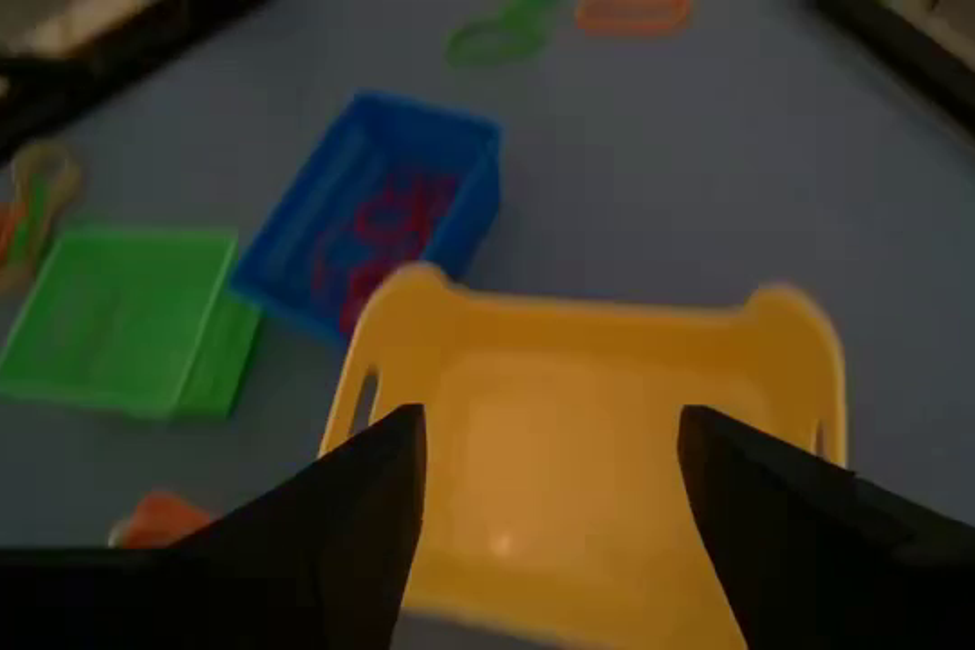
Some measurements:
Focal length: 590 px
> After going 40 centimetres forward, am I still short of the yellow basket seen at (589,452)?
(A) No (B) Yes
(A)
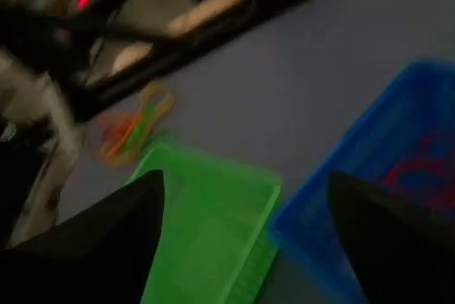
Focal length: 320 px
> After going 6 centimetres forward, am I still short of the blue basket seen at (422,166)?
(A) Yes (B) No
(A)
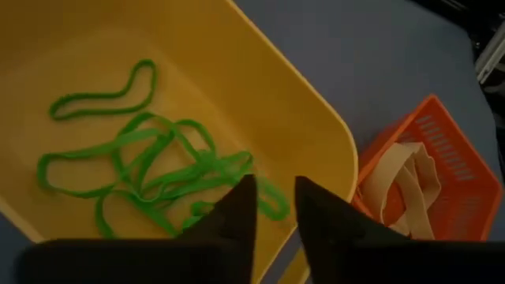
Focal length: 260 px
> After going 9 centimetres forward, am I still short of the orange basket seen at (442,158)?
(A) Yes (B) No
(A)
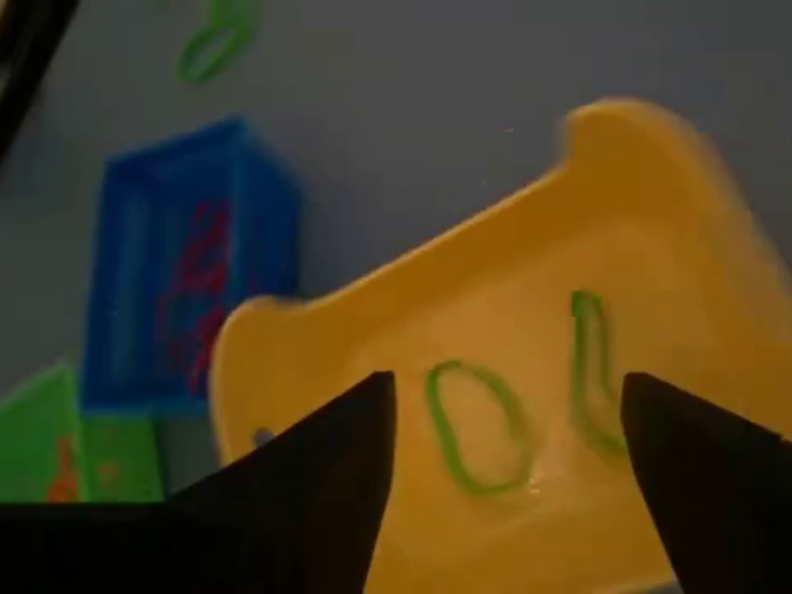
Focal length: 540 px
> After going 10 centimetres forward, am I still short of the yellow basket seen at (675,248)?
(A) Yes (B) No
(A)
